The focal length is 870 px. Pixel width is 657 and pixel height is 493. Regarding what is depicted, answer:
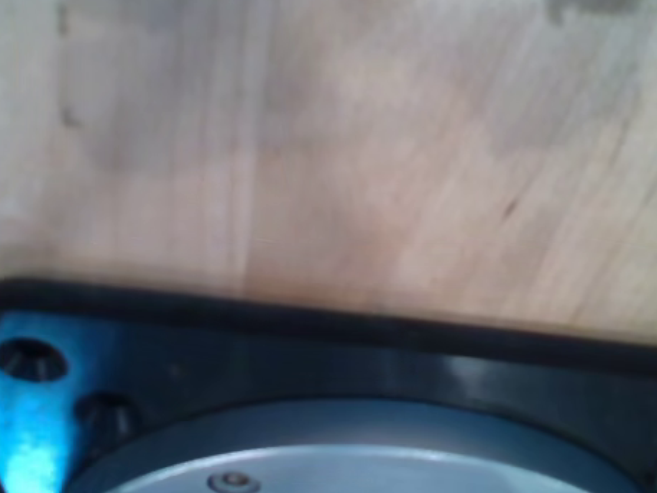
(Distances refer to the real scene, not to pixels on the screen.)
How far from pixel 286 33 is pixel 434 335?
0.057m

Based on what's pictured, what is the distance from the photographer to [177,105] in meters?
0.108

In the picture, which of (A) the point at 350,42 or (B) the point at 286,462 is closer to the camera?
(A) the point at 350,42

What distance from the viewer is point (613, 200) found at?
4.69 inches

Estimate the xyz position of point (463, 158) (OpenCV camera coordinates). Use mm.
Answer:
(17, -11, 114)

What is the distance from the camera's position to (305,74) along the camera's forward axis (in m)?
0.105

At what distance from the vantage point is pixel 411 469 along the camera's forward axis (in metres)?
0.138

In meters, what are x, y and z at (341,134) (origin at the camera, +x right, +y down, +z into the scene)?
(0.002, -0.014, 0.111)

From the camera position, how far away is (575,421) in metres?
0.146

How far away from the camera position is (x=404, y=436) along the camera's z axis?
0.134m

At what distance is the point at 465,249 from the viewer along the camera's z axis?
0.126 meters

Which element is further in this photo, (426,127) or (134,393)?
(134,393)

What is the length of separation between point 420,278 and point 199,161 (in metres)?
0.038

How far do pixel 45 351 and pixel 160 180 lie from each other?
1.56 inches

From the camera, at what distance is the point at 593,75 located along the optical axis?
10.5 cm

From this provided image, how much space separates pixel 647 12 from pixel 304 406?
2.90 inches

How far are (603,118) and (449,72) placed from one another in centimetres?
2.0

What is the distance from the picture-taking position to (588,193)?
118 millimetres

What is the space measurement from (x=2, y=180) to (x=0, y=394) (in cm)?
4.3

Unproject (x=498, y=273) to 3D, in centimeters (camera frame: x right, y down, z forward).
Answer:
(2.5, 0.4, 12.9)

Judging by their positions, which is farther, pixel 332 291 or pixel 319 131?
pixel 332 291
